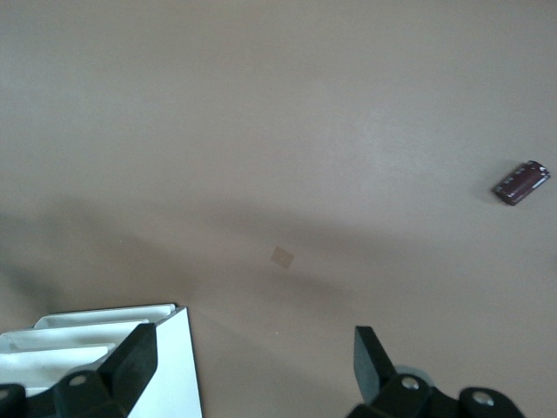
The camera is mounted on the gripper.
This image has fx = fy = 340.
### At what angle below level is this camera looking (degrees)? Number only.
76

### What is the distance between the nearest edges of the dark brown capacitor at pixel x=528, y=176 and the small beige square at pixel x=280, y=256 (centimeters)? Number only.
26.9

